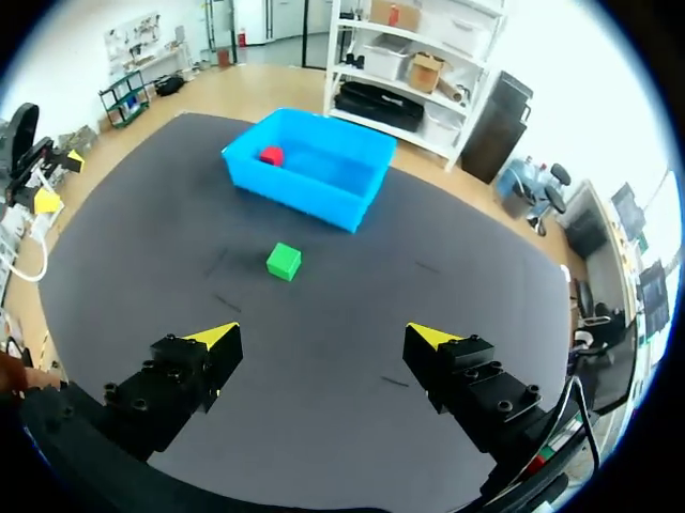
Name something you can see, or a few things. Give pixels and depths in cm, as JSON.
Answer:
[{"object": "blue box", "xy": [311, 197], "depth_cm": 29.0}, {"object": "red cube", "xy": [270, 157], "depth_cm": 34.2}, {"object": "green cube", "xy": [284, 262], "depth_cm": 25.7}]

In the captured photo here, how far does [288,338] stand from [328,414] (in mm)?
99

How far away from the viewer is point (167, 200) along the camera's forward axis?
32.3 centimetres

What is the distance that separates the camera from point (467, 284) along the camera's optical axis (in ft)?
0.960

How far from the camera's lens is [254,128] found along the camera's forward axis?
1.048 ft

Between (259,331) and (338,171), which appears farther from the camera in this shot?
(338,171)

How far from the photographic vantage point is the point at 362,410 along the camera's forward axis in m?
0.202

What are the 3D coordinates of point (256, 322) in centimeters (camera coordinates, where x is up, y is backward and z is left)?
(-8.5, -24.5, 8.6)

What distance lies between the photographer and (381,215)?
34.0 cm

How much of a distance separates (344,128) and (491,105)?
5.349ft

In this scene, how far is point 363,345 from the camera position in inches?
9.55

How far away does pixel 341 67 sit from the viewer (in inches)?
48.80

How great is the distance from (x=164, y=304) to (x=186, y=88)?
148.61 inches

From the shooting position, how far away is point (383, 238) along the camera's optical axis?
319 mm

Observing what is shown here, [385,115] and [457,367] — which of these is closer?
[457,367]

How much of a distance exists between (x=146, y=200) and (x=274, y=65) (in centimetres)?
377.4

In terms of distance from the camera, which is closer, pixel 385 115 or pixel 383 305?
pixel 383 305

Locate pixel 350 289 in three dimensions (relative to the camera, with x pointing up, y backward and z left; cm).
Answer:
(-4.9, -27.7, -2.5)
